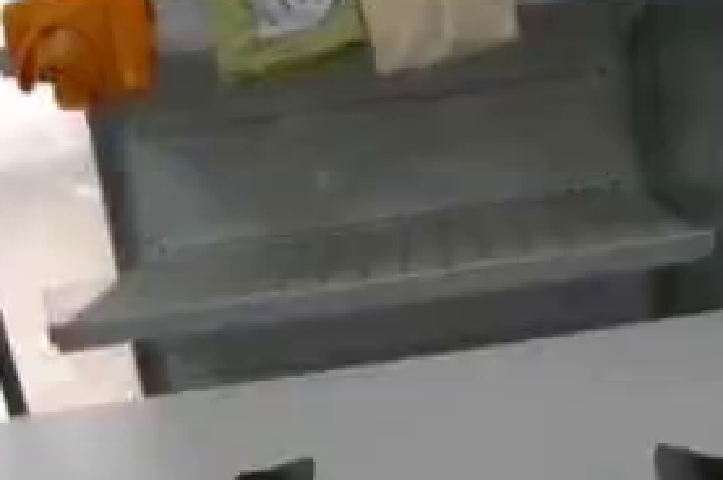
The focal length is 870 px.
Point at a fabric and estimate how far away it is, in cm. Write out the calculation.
Location: (79, 27)
Opposite edges: (14, 54), (154, 34)
Apparent size = √((154 - 14)² + (54 - 34)²) = 141 px
Real size ≈ 17.7 cm
Distance from the camera = focal length · real size / apparent size = 870 · 17.7 / 141 = 109.2 cm
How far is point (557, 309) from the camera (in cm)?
154.0
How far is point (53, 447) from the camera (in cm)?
56.9
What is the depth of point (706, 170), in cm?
121.4
